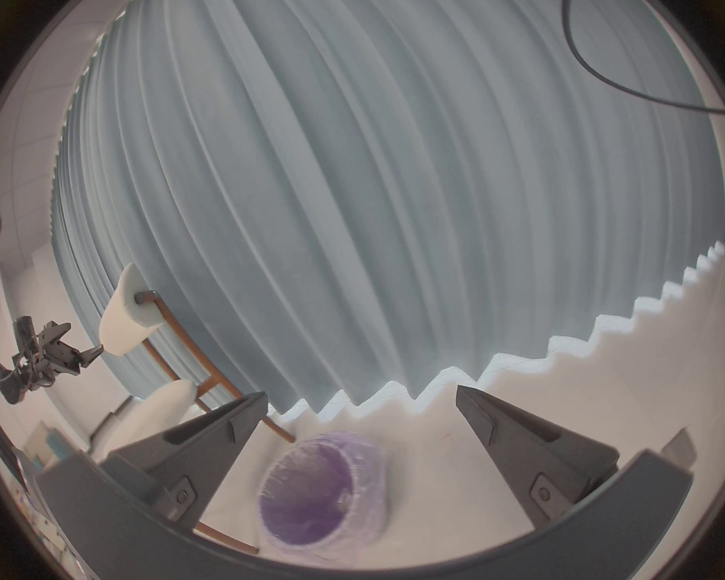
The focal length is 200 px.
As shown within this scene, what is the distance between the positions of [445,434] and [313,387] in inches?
18.99

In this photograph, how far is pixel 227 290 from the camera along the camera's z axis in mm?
541

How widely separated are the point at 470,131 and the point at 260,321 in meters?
0.722

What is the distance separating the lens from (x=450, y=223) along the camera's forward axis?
16.16 inches

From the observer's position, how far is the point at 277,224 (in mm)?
467

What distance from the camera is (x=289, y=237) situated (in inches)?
19.12

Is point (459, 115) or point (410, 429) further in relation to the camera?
point (410, 429)

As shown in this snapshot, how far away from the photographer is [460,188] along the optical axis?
363 mm

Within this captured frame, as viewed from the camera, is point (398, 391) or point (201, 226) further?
point (398, 391)

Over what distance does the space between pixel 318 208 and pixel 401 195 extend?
0.177 metres

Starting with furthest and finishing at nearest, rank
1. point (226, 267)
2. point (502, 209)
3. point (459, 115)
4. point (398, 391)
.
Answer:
point (398, 391) > point (226, 267) > point (502, 209) > point (459, 115)

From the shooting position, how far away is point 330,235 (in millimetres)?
454

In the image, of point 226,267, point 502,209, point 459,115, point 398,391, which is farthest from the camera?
point 398,391

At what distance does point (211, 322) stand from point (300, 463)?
1.826ft

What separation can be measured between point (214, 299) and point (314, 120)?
0.622 m

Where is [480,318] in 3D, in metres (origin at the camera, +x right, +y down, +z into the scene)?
(0.320, 0.076, 0.509)

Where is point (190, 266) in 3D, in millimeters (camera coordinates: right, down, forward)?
(-583, -82, 572)

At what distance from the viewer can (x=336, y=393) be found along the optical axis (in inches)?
25.98

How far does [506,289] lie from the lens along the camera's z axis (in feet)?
1.430

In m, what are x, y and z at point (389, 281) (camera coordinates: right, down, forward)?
(0.066, -0.021, 0.508)

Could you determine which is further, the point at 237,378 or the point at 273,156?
the point at 237,378

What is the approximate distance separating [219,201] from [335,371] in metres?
0.624

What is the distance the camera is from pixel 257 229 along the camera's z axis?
0.454 metres
